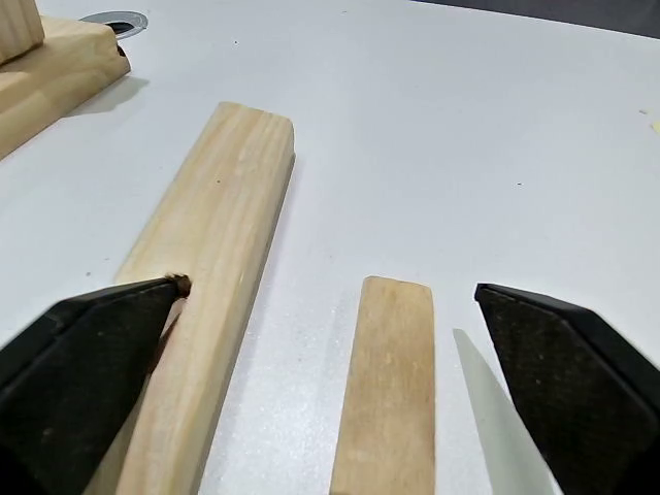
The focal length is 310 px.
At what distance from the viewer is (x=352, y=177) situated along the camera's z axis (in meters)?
0.153

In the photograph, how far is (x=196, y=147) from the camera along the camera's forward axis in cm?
13.0

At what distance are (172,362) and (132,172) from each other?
105 mm

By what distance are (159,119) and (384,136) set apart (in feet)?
0.403

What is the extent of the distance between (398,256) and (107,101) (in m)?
0.185

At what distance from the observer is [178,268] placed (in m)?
0.100

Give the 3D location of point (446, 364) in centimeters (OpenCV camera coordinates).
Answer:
(3.8, 3.1, 10.1)

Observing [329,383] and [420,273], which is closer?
[329,383]

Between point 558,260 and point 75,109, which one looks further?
point 75,109

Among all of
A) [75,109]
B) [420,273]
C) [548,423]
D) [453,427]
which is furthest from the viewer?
[75,109]

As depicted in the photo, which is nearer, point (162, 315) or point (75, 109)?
point (162, 315)

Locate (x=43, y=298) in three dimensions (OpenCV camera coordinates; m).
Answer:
(-0.099, 0.011, 0.108)

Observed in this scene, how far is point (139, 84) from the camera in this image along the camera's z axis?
0.622 ft

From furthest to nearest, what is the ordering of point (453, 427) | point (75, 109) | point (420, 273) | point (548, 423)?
point (75, 109) → point (420, 273) → point (453, 427) → point (548, 423)

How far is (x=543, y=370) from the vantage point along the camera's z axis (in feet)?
0.227

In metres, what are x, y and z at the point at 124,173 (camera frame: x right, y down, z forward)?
(-0.094, -0.043, 0.145)

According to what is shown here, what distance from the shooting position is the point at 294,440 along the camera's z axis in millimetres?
86

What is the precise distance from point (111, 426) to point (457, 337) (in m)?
0.099

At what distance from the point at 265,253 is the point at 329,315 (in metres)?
0.035

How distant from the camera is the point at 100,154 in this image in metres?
0.151

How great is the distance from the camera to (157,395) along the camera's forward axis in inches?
3.11

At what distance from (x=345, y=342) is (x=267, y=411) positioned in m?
0.032

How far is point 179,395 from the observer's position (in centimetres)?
7.9
